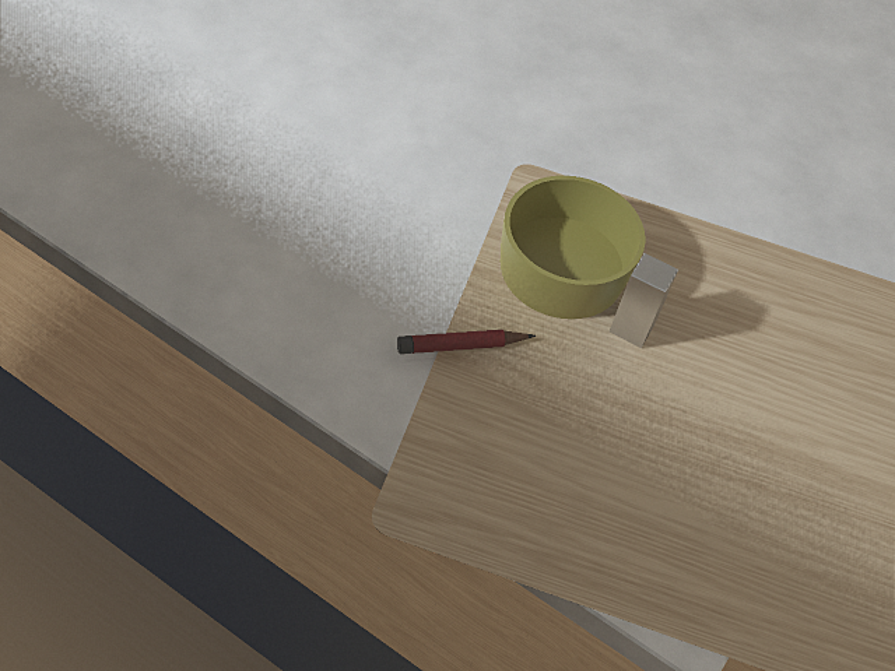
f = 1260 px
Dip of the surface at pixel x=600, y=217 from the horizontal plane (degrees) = 84°
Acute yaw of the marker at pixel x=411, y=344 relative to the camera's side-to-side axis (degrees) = 10°
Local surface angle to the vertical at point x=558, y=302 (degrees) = 6°
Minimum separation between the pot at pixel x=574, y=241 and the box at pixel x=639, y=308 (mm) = 4 millimetres
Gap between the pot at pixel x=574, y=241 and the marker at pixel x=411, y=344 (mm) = 26 millimetres
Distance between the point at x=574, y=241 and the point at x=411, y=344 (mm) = 176 millimetres
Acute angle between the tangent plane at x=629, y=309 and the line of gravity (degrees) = 0°
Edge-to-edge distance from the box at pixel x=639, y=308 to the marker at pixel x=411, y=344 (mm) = 61 millimetres
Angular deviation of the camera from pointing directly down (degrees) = 37°
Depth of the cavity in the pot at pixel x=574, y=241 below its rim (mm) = 42 millimetres
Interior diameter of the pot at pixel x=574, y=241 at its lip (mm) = 103 millimetres
